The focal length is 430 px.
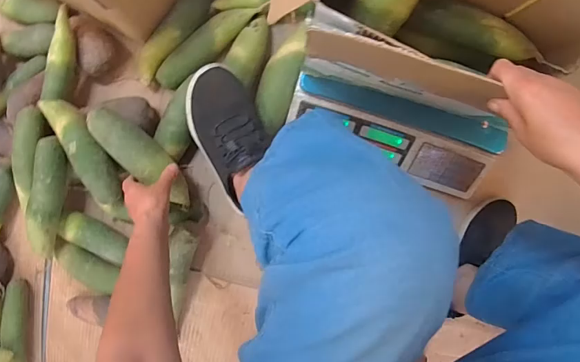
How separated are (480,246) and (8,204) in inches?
32.98

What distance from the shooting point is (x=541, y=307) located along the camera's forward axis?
1.246 feet

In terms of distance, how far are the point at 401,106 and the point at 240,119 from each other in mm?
230

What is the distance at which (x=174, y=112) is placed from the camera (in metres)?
0.631

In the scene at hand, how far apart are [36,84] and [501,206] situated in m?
0.848

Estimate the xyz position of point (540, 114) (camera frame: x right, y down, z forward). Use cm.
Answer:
(19.4, -5.5, 28.8)

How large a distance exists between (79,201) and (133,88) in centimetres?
22.1

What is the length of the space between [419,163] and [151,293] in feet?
1.480

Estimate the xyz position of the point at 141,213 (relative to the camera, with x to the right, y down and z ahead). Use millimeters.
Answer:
(-186, 39, 507)

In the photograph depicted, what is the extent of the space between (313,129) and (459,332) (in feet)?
1.697

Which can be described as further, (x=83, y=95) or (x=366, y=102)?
(x=83, y=95)

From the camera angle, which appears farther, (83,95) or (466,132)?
(83,95)

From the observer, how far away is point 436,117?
1.922 feet

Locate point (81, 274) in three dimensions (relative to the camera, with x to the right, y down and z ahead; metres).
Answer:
(-0.358, 0.154, 0.651)

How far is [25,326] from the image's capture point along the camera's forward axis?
68.3 centimetres

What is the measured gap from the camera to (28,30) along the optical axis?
65.2 centimetres

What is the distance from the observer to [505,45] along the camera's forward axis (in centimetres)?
50.2

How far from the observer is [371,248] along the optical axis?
8.85 inches

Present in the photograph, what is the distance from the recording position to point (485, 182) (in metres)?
0.682

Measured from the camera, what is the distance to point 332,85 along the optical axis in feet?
1.932
